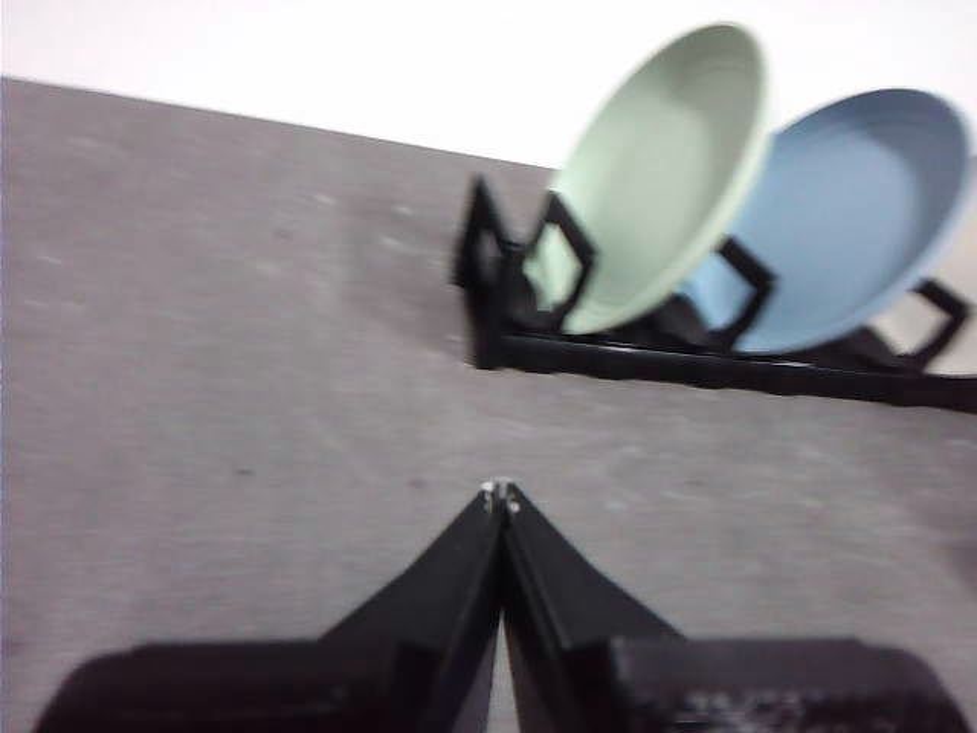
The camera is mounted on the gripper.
For the fingers to point straight at the blue plate at column 852, row 206, how much horizontal and vertical travel is needed (centimetres)?
right by 24.1 cm / up by 0.8 cm
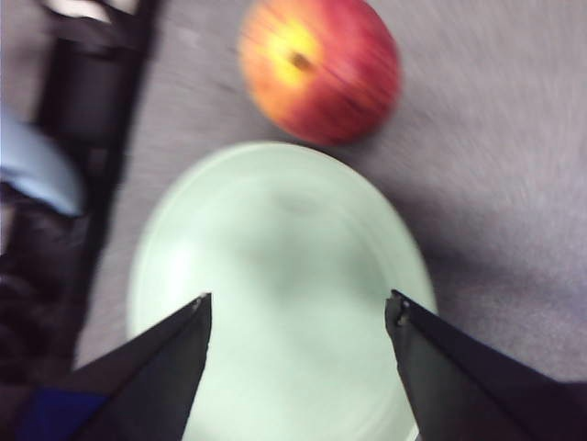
For the fingers to point straight at the apple at column 321, row 59, how much horizontal and vertical travel is needed (centimetres)?
right by 0.9 cm / up by 7.4 cm
